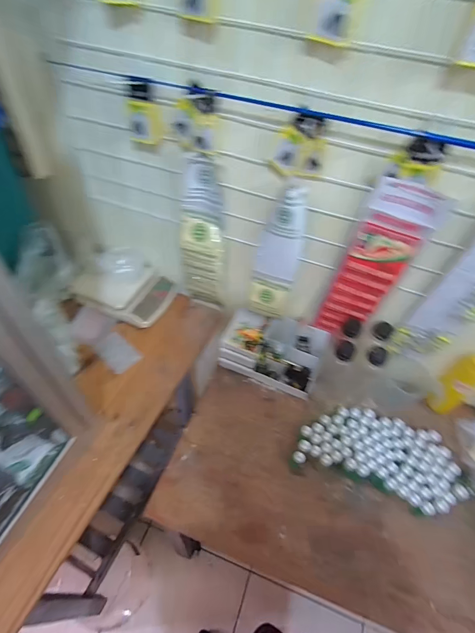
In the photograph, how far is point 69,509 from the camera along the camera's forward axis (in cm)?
53.0

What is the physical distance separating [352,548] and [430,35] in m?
0.781

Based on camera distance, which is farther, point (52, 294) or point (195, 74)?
point (52, 294)

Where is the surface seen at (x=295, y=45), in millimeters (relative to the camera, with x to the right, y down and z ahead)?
(77, -361, 442)

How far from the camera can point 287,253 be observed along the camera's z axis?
0.669 metres

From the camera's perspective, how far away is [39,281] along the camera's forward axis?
693 millimetres

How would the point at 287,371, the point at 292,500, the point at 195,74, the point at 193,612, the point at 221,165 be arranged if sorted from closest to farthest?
the point at 195,74 < the point at 221,165 < the point at 292,500 < the point at 287,371 < the point at 193,612

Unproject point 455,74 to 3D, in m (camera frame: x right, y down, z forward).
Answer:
(0.266, -0.295, 0.405)

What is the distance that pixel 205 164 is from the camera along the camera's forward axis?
1.962 ft

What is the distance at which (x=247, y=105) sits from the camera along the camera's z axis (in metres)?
0.512

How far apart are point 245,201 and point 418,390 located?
58.1cm

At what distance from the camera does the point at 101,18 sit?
1.600ft

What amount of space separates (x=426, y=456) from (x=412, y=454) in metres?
0.029

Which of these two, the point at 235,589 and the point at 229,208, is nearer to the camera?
the point at 229,208

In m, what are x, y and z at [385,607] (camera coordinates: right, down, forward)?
(0.247, 0.487, 0.555)

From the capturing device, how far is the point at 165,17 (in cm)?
47.4

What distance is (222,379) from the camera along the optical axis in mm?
812

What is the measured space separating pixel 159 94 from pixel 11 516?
685 mm

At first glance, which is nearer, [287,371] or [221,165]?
[221,165]

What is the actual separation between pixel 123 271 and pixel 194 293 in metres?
0.181

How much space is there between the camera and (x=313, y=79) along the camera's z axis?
0.461 metres

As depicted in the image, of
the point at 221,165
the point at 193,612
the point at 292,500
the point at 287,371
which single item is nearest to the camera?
the point at 221,165

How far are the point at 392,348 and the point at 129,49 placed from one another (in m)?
0.756
